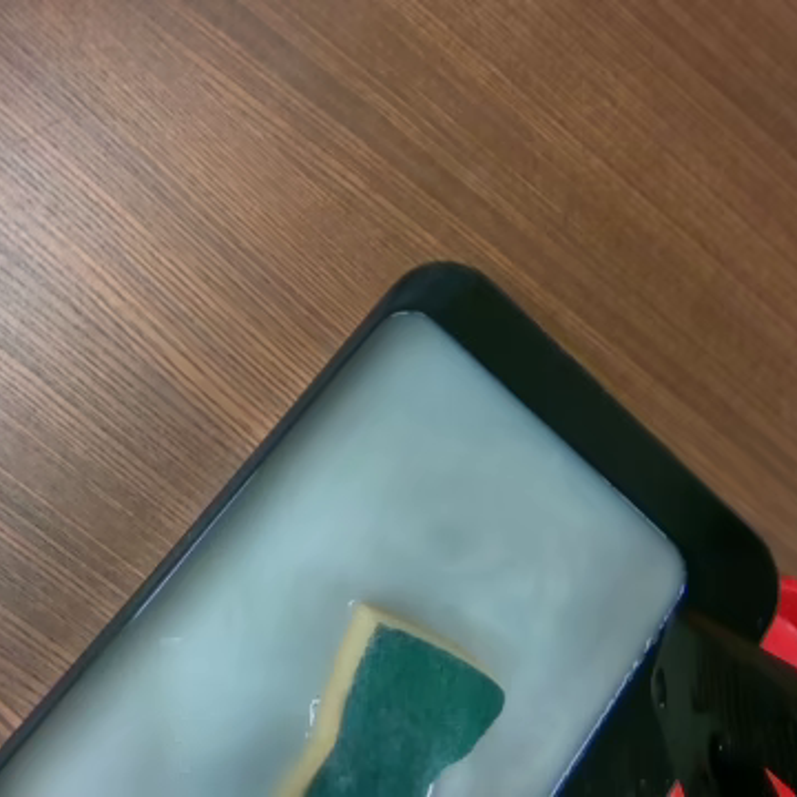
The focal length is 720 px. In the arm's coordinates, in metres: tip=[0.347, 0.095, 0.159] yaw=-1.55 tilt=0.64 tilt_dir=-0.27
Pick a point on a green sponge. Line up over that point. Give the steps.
Green sponge: pixel (410, 705)
Spot straight below the gripper: (199, 562)
Offset right in the image ≈ 0.069 m
Offset up in the image ≈ -0.044 m
Image right, in the arm's axes = (cos(yaw), sin(yaw)) = (cos(-1.55), sin(-1.55)) = (0.021, -1.000)
Image up, in the arm's axes = (-sin(yaw), cos(yaw)) = (1.000, 0.021)
Move = offset right * image right + offset up * image up = 0.069 * (0.021, -1.000) + (-0.044) * (1.000, 0.021) = (-0.043, -0.070) m
Goal = tip + move = (0.347, 0.095) + (-0.043, -0.070) = (0.304, 0.025) m
Length of the move = sqrt((-0.043)^2 + (-0.070)^2) = 0.082 m
Lined up before the move (within 0.02 m)? 0.082 >= 0.02, so no
